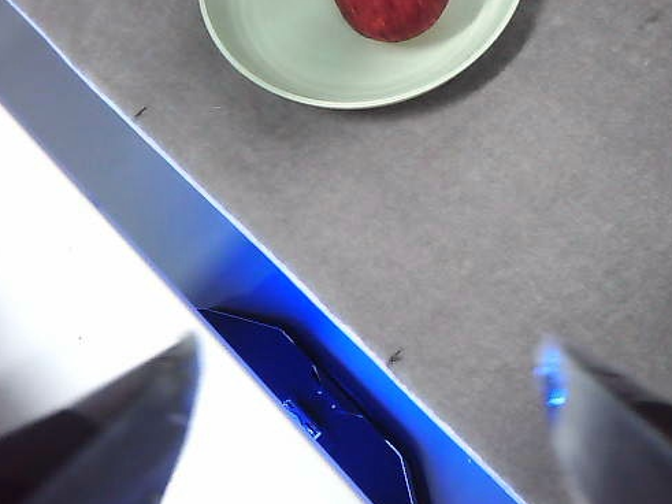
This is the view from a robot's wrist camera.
- Which vertical adjustment, up or down in the camera picture, aims the jaws straight at the green plate at [273, 19]? Answer in a sentence.
- Move up in the image.
- L/R offset to the green plate at [273, 19] from the tips, in meters? No need to be exact. Tell me briefly.
- Roughly 0.06 m to the left.
- After going 0.1 m forward, am I still short of the green plate at [273, 19]?
- Yes
